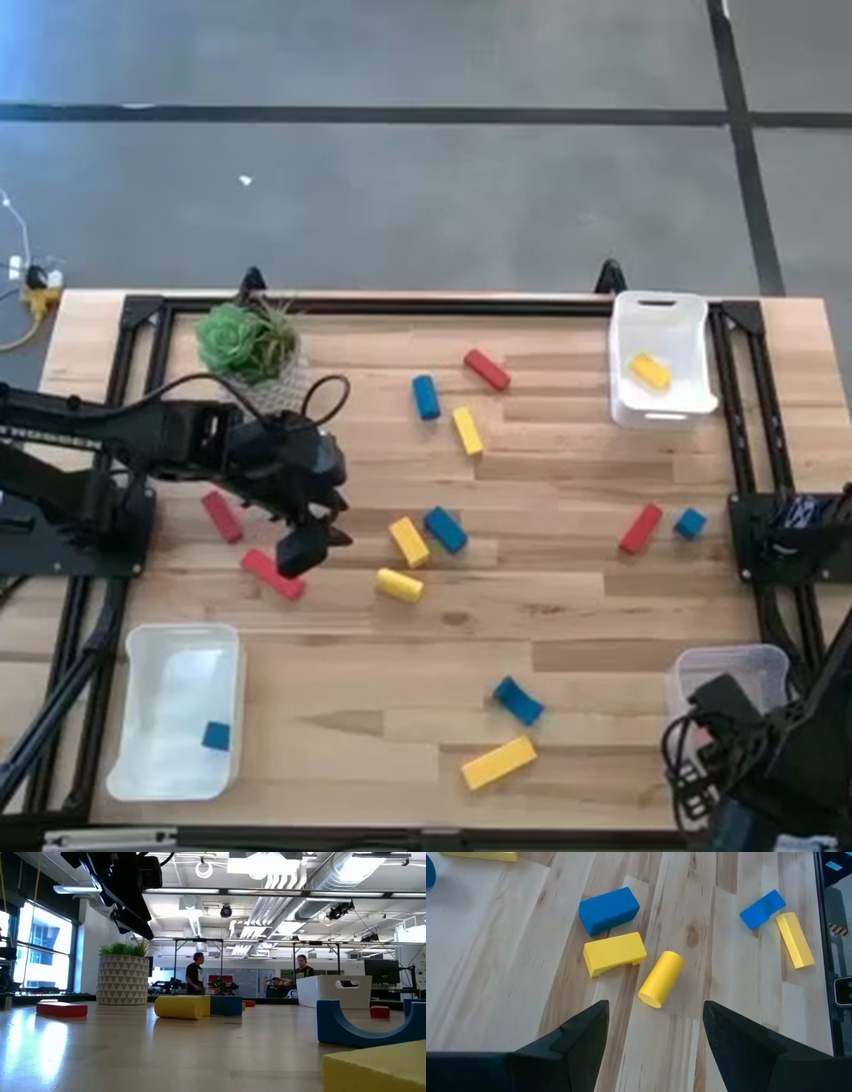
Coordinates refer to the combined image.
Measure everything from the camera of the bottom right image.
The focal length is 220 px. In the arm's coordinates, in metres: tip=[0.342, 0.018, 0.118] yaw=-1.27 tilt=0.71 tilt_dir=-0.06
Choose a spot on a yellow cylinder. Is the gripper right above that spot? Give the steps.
Yellow cylinder: at (660, 978)
Where the gripper would land: (615, 1028)
Error right in the picture ≈ 0.043 m
Error up in the picture ≈ 0.051 m
Picture right, in the arm's axes = (cos(yaw), sin(yaw)) = (cos(-1.27), sin(-1.27)) = (0.296, -0.955)
Picture up, in the arm's axes = (-sin(yaw), cos(yaw)) = (0.955, 0.296)
Move = error right × picture right + error up × picture up = 0.043 × (0.296, -0.955) + 0.051 × (0.955, 0.296) = (0.061, -0.026) m
Target = tip + move = (0.342, 0.018) + (0.061, -0.026) = (0.403, -0.008) m
Length of the move = √(0.061² + (-0.026)²) = 0.066 m
Lined up (within 0.02 m)? 0.066 ≥ 0.02, so no
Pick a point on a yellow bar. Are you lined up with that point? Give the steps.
Yellow bar: at (615, 952)
Where the gripper would land: (615, 1028)
Error right in the picture ≈ -0.008 m
Error up in the picture ≈ 0.073 m
Picture right, in the arm's axes = (cos(yaw), sin(yaw)) = (cos(-1.27), sin(-1.27)) = (0.296, -0.955)
Picture up, in the arm's axes = (-sin(yaw), cos(yaw)) = (0.955, 0.296)
Move = error right × picture right + error up × picture up = -0.008 × (0.296, -0.955) + 0.073 × (0.955, 0.296) = (0.067, 0.029) m
Target = tip + move = (0.342, 0.018) + (0.067, 0.029) = (0.409, 0.047) m
Length of the move = √(0.067² + 0.029²) = 0.073 m
Lined up (within 0.02 m)? 0.073 ≥ 0.02, so no
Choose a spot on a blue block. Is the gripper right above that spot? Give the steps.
Blue block: at (609, 908)
Where the gripper would land: (615, 1028)
Error right in the picture ≈ -0.017 m
Error up in the picture ≈ 0.121 m
Picture right, in the arm's axes = (cos(yaw), sin(yaw)) = (cos(-1.27), sin(-1.27)) = (0.296, -0.955)
Picture up, in the arm's axes = (-sin(yaw), cos(yaw)) = (0.955, 0.296)
Move = error right × picture right + error up × picture up = -0.017 × (0.296, -0.955) + 0.121 × (0.955, 0.296) = (0.111, 0.052) m
Target = tip + move = (0.342, 0.018) + (0.111, 0.052) = (0.453, 0.070) m
Length of the move = √(0.111² + 0.052²) = 0.123 m
Lined up (within 0.02 m)? 0.123 ≥ 0.02, so no
